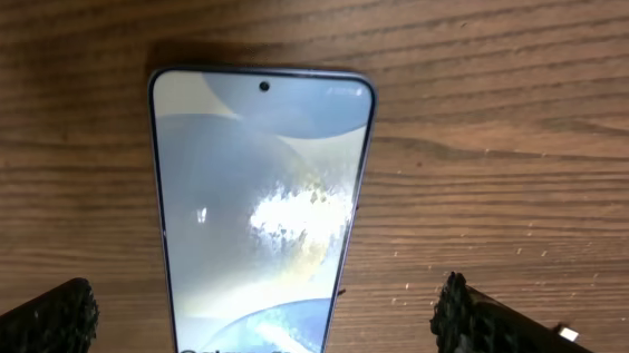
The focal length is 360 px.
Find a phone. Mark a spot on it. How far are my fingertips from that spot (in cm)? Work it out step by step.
Where the fingertips would meet: at (269, 300), depth ≈ 9.5 cm
Phone: at (261, 130), depth ≈ 12.4 cm
Ahead = object depth − fingertip depth = 12.4 − 9.5 = 2.9 cm
Right of the fingertips ≈ -0.3 cm
Down from the fingertips ≈ -4.8 cm
Distance = √(ahead² + right² + down²) = √(2.9² + (-0.3)² + (-4.8)²) = 5.6 cm
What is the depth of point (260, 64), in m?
0.120
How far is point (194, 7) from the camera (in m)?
0.111
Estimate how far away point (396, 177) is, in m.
0.144
